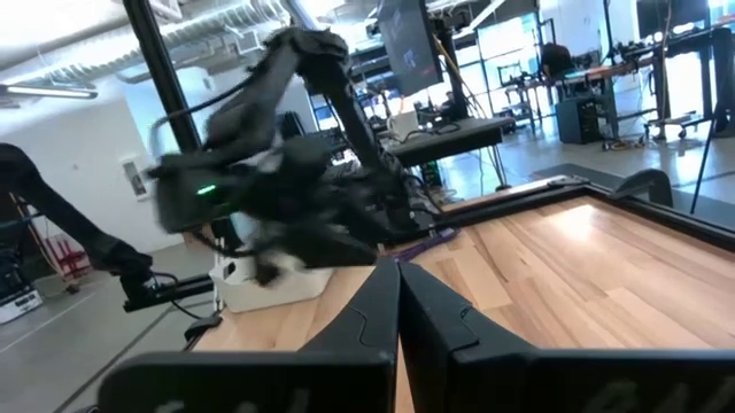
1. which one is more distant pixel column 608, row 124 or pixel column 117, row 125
pixel column 117, row 125
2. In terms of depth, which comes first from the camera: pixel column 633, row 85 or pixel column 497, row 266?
pixel column 497, row 266
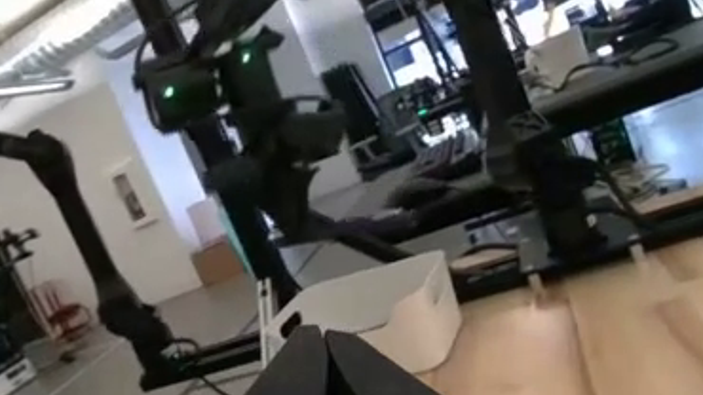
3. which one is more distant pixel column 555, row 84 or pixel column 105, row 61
pixel column 105, row 61
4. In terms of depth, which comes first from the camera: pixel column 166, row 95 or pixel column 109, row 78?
pixel column 166, row 95
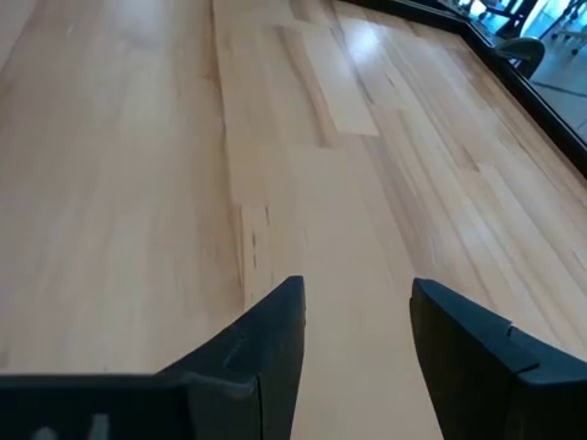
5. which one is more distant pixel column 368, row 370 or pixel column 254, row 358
pixel column 368, row 370
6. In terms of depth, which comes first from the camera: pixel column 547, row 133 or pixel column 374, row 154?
pixel column 374, row 154
